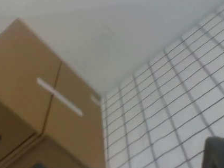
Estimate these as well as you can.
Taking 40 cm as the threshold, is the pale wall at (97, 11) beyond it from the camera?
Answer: yes
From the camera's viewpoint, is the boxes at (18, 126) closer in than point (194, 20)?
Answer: yes
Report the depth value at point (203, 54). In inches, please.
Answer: 24.2 in
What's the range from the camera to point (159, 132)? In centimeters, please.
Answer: 52.4 cm
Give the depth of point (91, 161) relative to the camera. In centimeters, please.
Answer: 51.9 cm
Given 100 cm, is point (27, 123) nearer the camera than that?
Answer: yes
